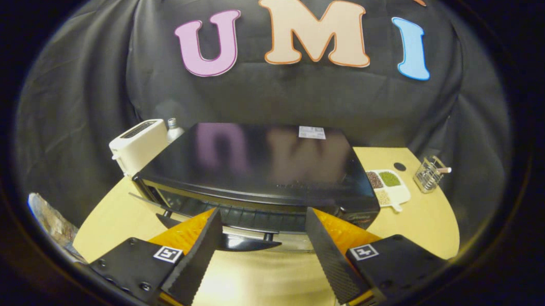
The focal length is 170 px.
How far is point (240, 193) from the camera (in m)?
0.17
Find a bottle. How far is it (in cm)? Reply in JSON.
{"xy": [173, 130], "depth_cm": 42.8}
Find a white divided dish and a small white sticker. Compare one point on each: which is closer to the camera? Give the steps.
White divided dish: at (389, 188), depth ≈ 37.1 cm
Small white sticker: at (311, 132), depth ≈ 29.9 cm
Depths: 29.9 < 37.1
Closer: small white sticker
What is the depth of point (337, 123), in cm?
60.6
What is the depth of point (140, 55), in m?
0.53
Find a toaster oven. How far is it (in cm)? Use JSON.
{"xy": [263, 171], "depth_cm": 20.7}
